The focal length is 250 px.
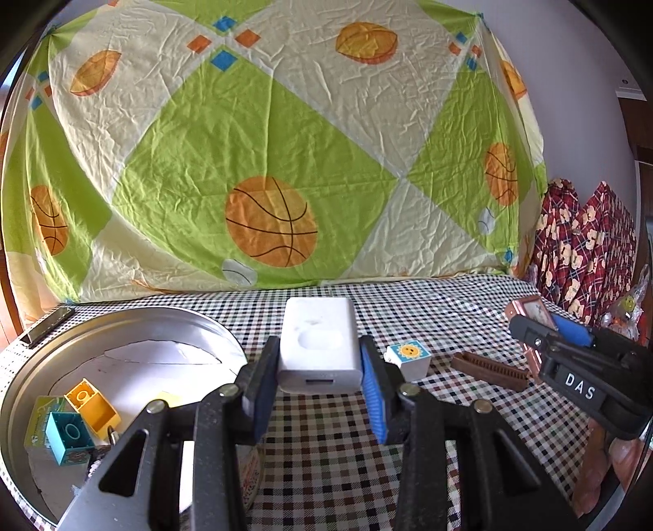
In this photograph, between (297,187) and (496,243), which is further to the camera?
(496,243)

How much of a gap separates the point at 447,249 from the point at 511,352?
11.35 inches

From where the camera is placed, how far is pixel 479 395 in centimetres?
20.0

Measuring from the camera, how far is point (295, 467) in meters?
0.147

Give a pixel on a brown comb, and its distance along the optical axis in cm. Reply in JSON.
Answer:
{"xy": [490, 370], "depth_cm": 21.2}

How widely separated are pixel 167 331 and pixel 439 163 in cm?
54.6

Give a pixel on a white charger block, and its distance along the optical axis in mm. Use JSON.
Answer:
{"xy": [318, 347], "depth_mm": 107}

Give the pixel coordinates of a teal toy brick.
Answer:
(67, 437)

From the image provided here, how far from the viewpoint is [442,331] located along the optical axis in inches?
12.79

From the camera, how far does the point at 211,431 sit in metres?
0.056

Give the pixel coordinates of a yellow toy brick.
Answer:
(92, 404)

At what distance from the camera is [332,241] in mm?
439

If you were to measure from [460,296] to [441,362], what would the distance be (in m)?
0.212

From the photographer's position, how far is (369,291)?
1.526ft

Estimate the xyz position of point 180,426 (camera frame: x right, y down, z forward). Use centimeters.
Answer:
(-4.6, 4.9, 6.3)

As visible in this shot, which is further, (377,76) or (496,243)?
(496,243)

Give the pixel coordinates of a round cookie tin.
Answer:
(25, 380)

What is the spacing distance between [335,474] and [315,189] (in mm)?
390

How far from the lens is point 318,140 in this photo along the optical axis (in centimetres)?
37.1

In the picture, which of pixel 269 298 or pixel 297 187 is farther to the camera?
pixel 269 298

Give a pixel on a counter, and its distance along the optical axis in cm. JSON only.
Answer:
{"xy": [327, 449], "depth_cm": 16.4}

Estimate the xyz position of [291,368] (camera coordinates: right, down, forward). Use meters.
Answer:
(-0.012, 0.037, 0.100)

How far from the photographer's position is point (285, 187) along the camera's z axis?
38.9 centimetres
